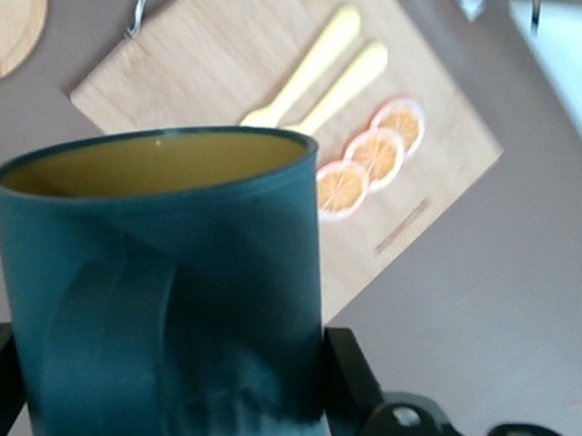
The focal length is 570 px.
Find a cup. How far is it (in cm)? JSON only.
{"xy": [161, 249], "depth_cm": 10.7}
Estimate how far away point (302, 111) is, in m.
0.467
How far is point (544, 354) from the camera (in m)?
0.685
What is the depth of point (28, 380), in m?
0.127
